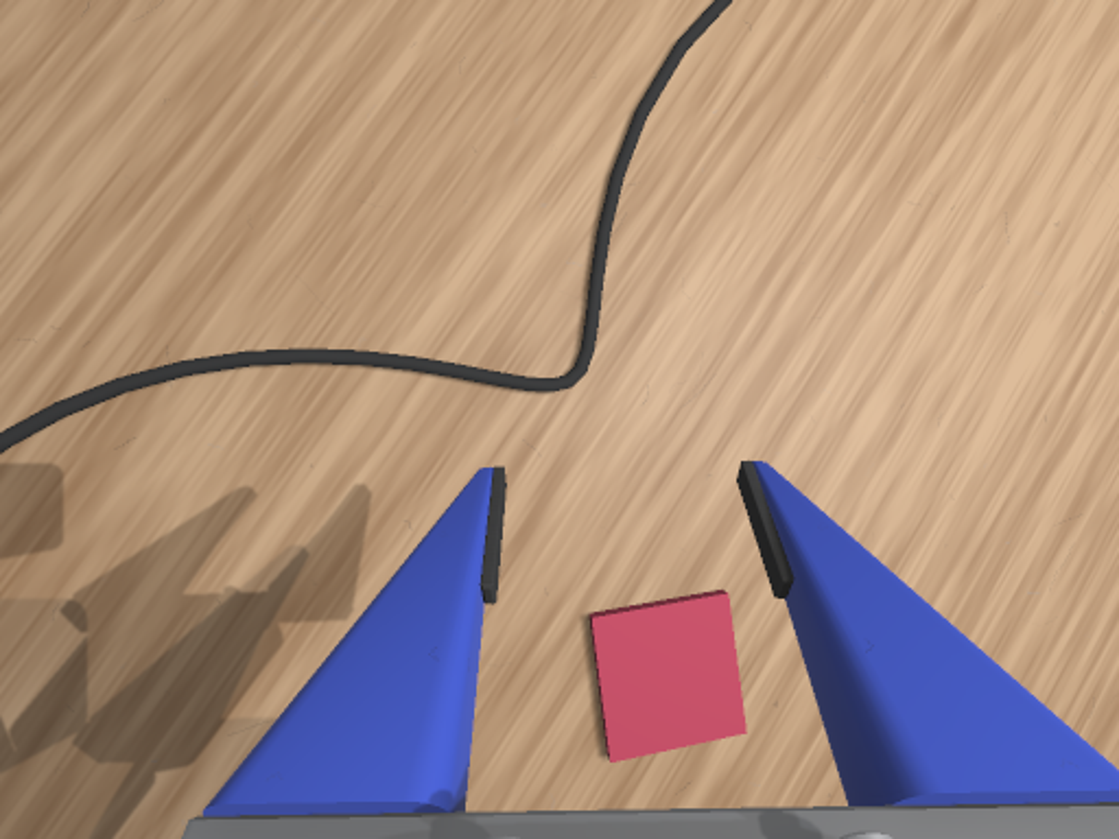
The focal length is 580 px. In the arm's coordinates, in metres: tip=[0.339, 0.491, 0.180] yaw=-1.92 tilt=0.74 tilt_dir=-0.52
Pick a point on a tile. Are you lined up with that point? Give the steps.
Tile: at (667, 674)
Where the gripper would land if it went straight down: (535, 449)
Error right in the picture: about 0.057 m
Error up in the picture: about -0.103 m
Picture right, in the arm's axes = (cos(yaw), sin(yaw)) = (cos(-1.92), sin(-1.92)) = (-0.342, -0.940)
Picture up, in the arm's axes = (-sin(yaw), cos(yaw)) = (0.940, -0.342)
Move = error right * picture right + error up * picture up = 0.057 * (-0.342, -0.940) + (-0.103) * (0.940, -0.342) = (-0.116, -0.018) m
New position = tip + move = (0.339, 0.491) + (-0.116, -0.018) = (0.223, 0.473) m
Distance to move = sqrt((-0.116)^2 + (-0.018)^2) = 0.117 m
Lined up (within 0.02 m)? 0.117 >= 0.02, so no
